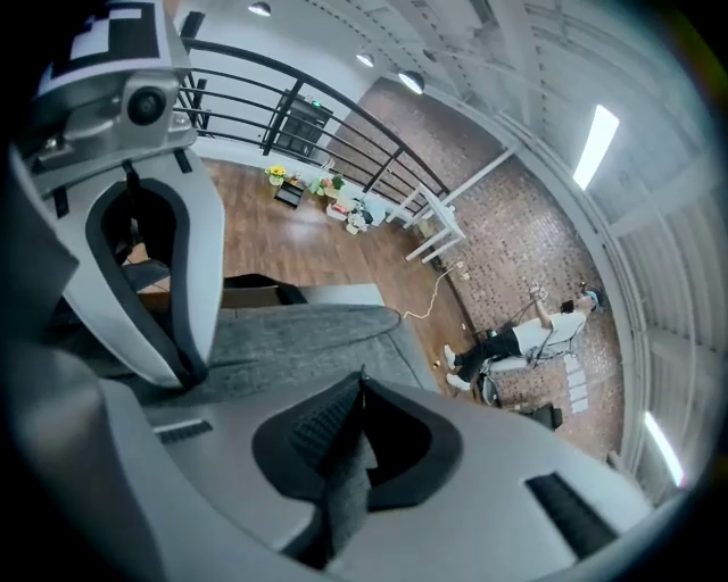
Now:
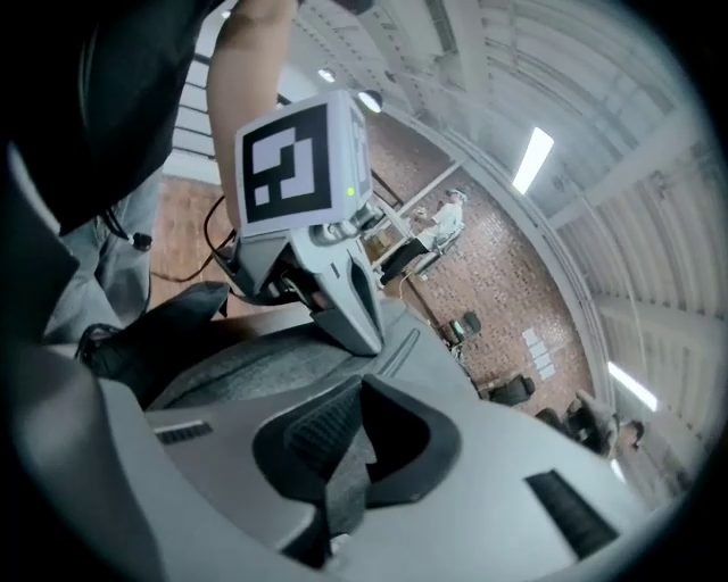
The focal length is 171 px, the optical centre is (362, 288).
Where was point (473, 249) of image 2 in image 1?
[524, 250]
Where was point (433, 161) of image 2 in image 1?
[484, 148]
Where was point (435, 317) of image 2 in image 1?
[471, 322]
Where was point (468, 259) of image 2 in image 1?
[517, 261]
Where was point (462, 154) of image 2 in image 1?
[515, 140]
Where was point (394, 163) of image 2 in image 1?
[440, 148]
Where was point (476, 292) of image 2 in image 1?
[521, 301]
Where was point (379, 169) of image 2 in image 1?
[424, 155]
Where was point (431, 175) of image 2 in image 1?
[481, 163]
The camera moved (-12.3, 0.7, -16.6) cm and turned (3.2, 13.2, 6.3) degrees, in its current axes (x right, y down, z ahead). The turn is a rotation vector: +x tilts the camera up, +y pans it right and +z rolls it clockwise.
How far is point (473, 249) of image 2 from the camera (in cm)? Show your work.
In image 1: (524, 250)
Lens distortion: too large to triangulate
Depth ≈ 279.8 cm
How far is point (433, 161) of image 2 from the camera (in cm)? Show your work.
In image 1: (484, 148)
Lens distortion: too large to triangulate
Depth ≈ 297.1 cm
